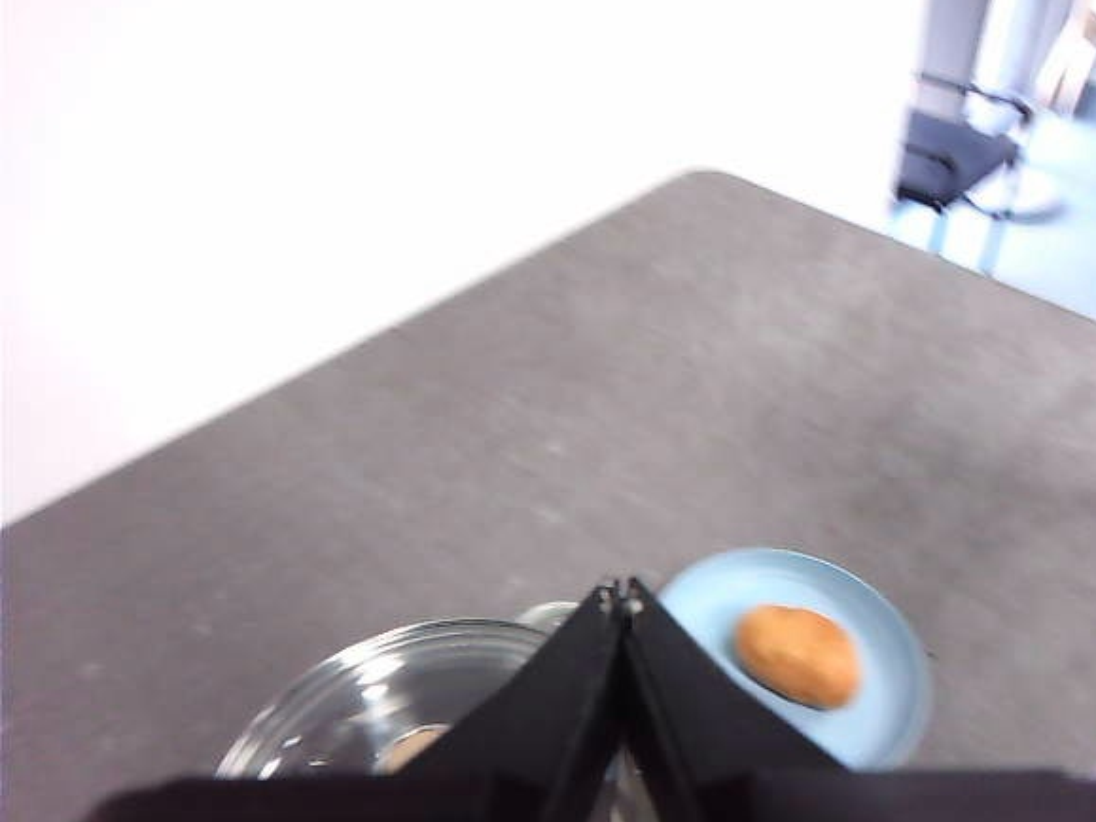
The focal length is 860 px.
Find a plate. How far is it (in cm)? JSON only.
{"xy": [877, 730], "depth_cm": 58.8}
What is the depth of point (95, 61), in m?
0.628
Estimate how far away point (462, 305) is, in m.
0.974
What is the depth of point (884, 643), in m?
0.634
